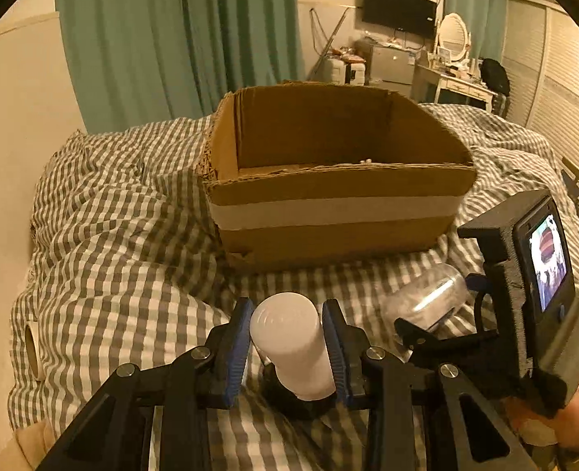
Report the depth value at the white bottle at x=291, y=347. 0.099 m
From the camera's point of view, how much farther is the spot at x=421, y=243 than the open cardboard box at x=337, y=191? 0.091 m
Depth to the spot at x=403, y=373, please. 0.065 m
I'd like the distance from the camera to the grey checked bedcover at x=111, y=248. 0.232 m
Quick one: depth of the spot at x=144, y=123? 1.092 m
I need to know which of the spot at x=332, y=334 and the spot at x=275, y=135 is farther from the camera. The spot at x=275, y=135
